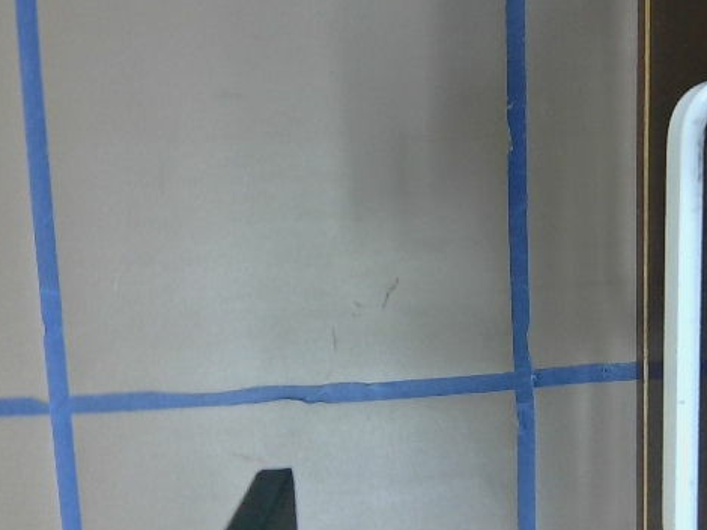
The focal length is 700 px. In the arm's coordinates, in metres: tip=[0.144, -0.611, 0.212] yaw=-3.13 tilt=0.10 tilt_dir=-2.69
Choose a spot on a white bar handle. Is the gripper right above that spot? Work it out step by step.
White bar handle: at (679, 384)
Spot straight below the gripper: (441, 311)
Gap right in the picture ≈ 0.065 m
Gap up in the picture ≈ 0.002 m
Picture right, in the arm's axes = (cos(yaw), sin(yaw)) = (cos(-3.13), sin(-3.13)) = (-1.000, -0.012)
Picture up, in the arm's axes = (-sin(yaw), cos(yaw)) = (0.012, -1.000)
Move = gap right × picture right + gap up × picture up = 0.065 × (-1.000, -0.012) + 0.002 × (0.012, -1.000) = (-0.065, -0.003) m
Target = tip + move = (0.144, -0.611) + (-0.065, -0.003) = (0.079, -0.614) m
Distance to move = √((-0.065)² + (-0.003)²) = 0.065 m
Lined up (within 0.02 m)? 0.065 ≥ 0.02, so no
